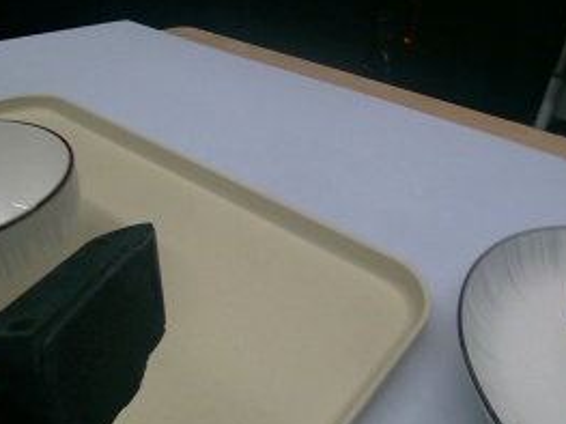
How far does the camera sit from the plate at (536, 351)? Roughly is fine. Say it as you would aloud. Twenty centimetres.
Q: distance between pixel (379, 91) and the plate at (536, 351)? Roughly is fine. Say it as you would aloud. Thirty-seven centimetres.
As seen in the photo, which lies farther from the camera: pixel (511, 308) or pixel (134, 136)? Pixel (134, 136).
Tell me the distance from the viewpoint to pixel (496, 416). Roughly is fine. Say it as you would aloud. Fifteen centimetres.
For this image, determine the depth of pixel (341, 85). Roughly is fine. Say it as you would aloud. Fifty-two centimetres.
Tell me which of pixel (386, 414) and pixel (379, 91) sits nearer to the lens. Pixel (386, 414).
